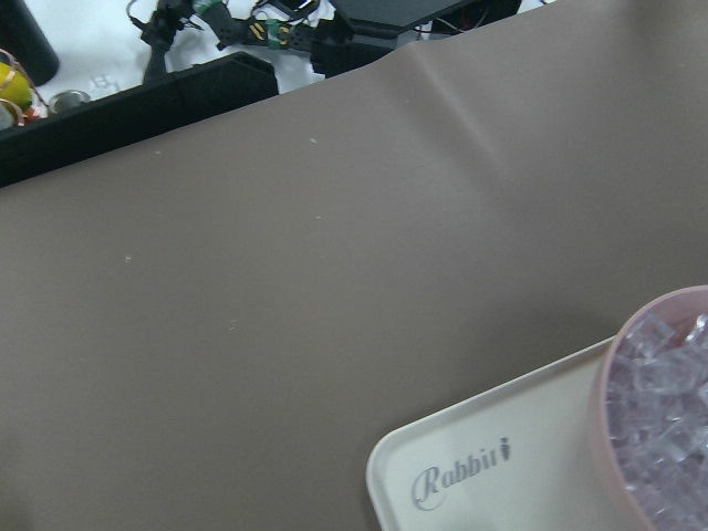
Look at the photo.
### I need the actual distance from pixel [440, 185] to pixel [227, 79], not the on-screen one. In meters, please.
0.248 meters

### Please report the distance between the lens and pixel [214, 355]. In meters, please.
0.438 meters

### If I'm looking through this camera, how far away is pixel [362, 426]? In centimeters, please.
41.4 centimeters

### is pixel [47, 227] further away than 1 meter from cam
No

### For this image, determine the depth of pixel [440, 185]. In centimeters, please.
52.0 centimeters

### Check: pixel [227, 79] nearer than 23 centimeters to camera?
No

